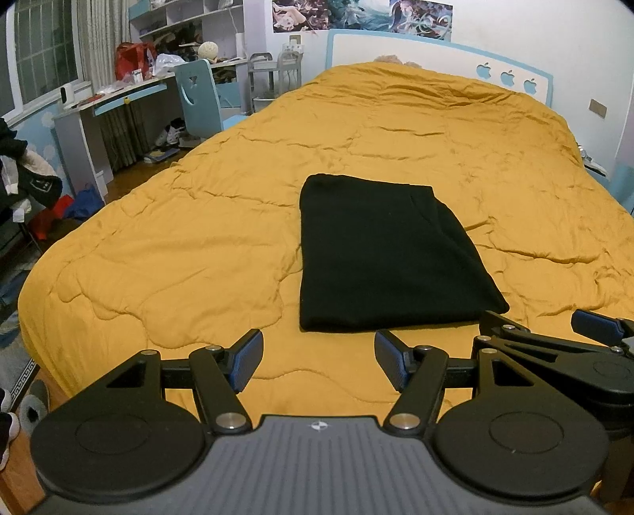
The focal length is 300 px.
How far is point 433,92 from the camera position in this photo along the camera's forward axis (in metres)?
1.312

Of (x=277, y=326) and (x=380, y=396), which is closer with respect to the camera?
(x=380, y=396)

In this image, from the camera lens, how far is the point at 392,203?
0.539m

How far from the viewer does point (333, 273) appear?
1.299ft

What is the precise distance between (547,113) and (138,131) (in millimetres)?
3043

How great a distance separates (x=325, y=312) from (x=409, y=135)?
864 millimetres

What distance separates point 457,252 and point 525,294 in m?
0.144

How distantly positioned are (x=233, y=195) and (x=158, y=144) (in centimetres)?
224.1

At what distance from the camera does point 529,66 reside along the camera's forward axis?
1185mm

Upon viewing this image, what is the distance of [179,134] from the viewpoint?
212.6 centimetres

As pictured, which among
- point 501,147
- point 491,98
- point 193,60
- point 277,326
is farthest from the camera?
point 193,60

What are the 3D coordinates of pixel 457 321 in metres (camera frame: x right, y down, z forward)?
(0.186, 0.067, 0.358)

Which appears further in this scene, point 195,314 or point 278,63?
point 278,63

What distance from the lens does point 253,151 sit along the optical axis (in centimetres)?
74.8

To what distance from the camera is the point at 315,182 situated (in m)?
0.588

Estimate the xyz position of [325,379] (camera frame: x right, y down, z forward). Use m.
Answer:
(0.010, 0.114, 0.298)

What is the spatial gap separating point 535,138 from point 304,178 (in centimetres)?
129.8

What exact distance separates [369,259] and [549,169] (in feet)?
3.236

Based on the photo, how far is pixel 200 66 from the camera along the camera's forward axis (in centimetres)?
96.0

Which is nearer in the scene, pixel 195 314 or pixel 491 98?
pixel 195 314

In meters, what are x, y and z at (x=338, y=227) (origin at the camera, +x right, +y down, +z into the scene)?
(0.036, -0.069, 0.479)

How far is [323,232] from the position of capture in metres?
0.468

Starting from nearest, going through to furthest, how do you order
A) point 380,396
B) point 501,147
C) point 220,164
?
point 380,396 → point 220,164 → point 501,147
